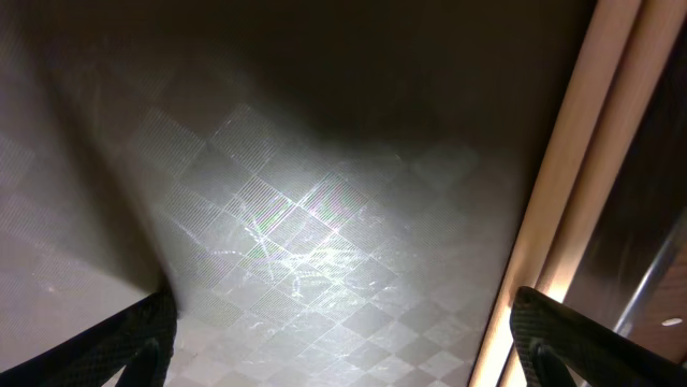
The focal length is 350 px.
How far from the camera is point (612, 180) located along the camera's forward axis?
8.8 centimetres

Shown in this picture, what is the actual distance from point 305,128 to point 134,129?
0.117 ft

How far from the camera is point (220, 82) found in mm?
69

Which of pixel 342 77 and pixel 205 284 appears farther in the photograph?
pixel 205 284

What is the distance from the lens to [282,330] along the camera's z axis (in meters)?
0.108

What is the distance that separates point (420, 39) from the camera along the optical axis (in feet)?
0.225

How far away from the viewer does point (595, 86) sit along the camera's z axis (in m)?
0.074

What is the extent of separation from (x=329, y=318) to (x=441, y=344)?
41mm

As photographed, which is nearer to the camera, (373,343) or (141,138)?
(141,138)

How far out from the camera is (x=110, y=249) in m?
0.088

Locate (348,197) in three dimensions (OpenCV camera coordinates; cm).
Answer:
(0.2, 0.1, 8.6)

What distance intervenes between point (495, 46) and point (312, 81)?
0.038m

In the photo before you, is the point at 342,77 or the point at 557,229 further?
the point at 557,229

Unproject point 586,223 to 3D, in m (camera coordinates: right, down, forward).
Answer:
(0.066, 0.008, 0.093)

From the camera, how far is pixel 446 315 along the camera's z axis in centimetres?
11.0

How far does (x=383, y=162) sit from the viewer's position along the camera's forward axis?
8.2 cm

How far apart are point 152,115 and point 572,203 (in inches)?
4.08

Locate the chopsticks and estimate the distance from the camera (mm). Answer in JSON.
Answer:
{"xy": [568, 184], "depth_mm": 86}
